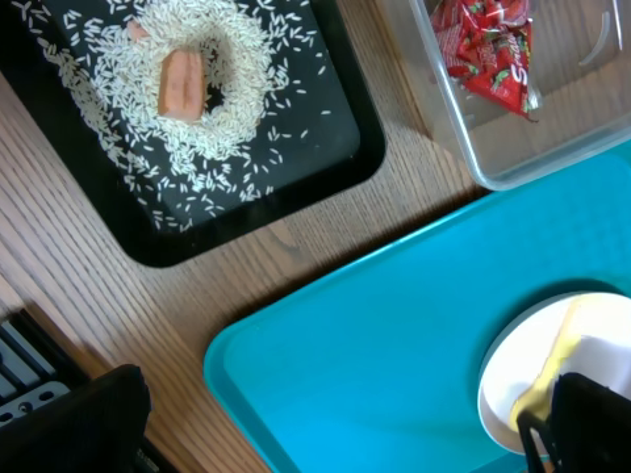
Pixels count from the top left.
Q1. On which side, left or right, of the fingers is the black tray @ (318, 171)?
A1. left

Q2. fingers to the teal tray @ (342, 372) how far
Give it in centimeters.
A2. 29.9 centimetres

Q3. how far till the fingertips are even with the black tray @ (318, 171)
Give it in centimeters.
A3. 23.4 centimetres

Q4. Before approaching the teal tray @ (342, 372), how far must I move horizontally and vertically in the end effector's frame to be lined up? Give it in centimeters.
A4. left by 0.8 centimetres and down by 20.4 centimetres

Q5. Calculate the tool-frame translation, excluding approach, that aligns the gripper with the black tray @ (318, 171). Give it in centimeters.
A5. left by 2.4 centimetres and down by 2.2 centimetres

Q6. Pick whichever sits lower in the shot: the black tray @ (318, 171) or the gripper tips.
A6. the gripper tips

